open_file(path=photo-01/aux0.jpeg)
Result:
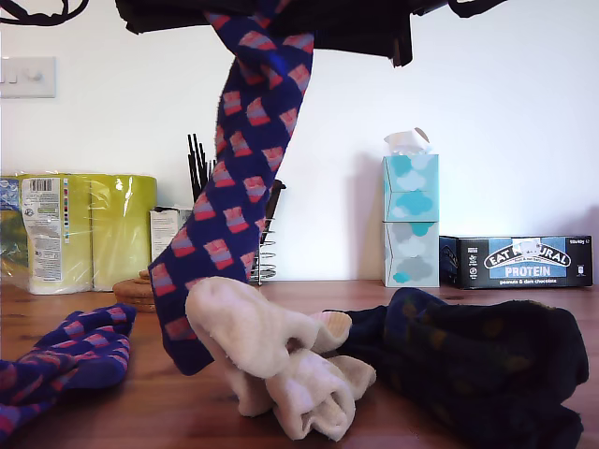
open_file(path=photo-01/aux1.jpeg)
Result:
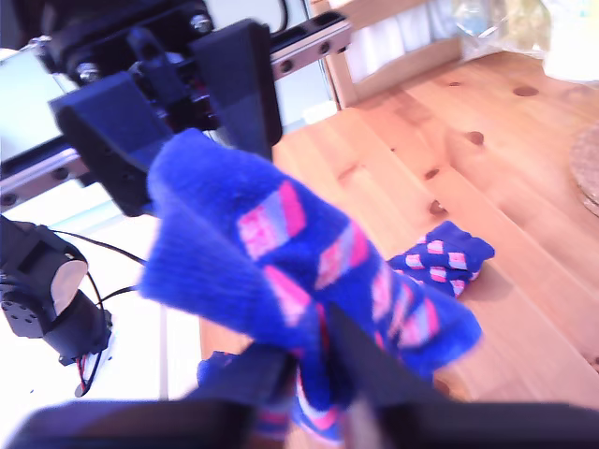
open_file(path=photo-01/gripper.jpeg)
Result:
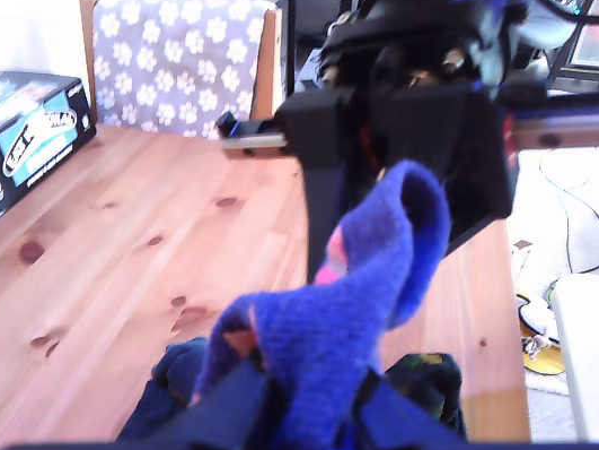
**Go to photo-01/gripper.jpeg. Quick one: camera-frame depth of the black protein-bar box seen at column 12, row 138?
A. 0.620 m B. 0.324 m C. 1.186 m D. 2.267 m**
A

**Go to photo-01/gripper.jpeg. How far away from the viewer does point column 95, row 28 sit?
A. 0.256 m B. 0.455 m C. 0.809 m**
C

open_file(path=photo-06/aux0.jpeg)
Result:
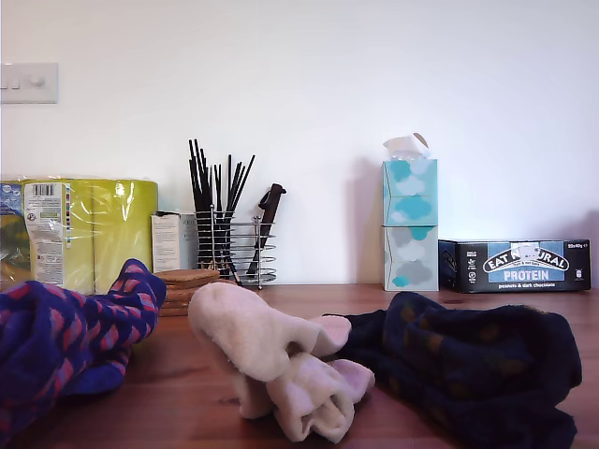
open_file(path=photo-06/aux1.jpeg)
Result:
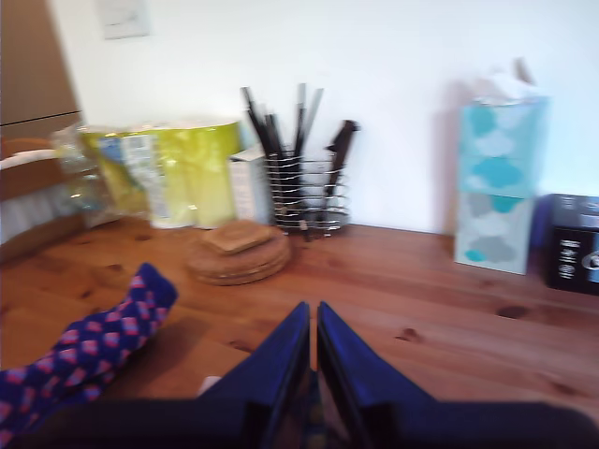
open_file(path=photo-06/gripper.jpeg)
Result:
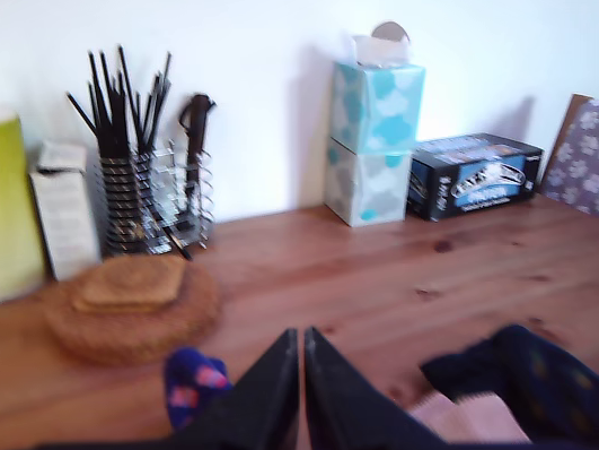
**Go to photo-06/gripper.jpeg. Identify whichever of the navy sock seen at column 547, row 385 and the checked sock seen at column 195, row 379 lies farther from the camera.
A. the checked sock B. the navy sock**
B

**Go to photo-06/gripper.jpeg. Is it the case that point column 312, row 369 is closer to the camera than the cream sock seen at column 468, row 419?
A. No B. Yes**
B

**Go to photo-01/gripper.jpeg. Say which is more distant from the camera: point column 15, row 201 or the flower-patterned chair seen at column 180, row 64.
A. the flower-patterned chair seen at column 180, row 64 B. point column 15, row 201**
A

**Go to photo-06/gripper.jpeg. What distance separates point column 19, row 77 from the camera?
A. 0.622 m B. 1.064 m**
A

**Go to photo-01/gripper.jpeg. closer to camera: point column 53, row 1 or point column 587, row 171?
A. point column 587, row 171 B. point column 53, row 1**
B

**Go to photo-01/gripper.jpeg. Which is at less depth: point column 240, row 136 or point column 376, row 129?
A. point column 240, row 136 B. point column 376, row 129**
B

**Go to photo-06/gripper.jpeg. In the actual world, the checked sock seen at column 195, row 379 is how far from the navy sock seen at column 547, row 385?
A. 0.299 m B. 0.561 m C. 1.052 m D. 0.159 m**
A

